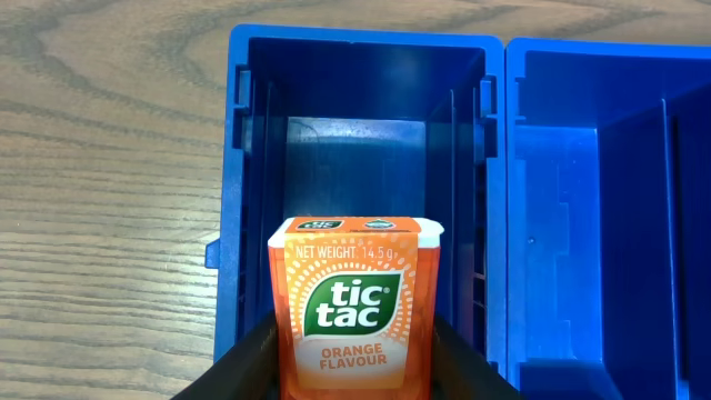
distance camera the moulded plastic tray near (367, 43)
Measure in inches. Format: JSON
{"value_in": 5.0}
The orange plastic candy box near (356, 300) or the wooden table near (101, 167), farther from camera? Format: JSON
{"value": "wooden table"}
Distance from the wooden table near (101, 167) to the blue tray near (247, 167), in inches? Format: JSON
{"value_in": 5.2}
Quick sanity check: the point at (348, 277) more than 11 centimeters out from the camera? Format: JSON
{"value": false}
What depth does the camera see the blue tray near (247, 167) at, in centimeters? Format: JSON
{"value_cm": 12.8}
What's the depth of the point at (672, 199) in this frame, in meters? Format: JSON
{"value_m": 0.161}
